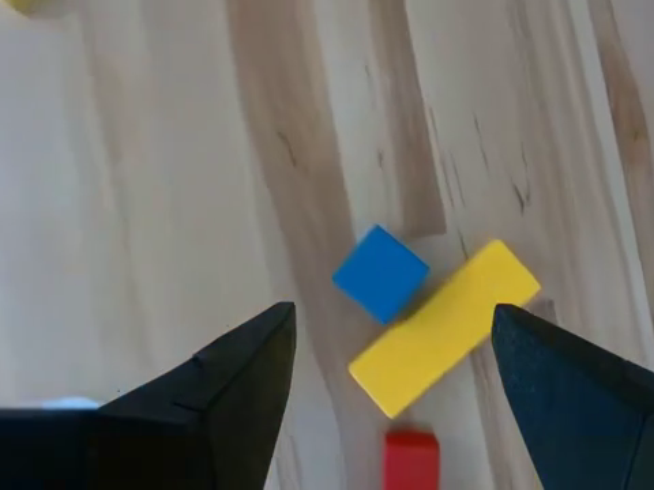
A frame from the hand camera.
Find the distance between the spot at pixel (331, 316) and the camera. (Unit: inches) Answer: ~8.4 in
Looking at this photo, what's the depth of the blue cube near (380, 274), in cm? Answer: ~18.5 cm
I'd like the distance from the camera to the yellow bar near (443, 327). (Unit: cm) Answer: ~19.3 cm
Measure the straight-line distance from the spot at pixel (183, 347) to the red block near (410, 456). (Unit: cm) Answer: ~12.0 cm
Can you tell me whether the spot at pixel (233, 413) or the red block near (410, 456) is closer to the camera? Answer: the spot at pixel (233, 413)
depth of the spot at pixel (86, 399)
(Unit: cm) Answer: ~22.5 cm
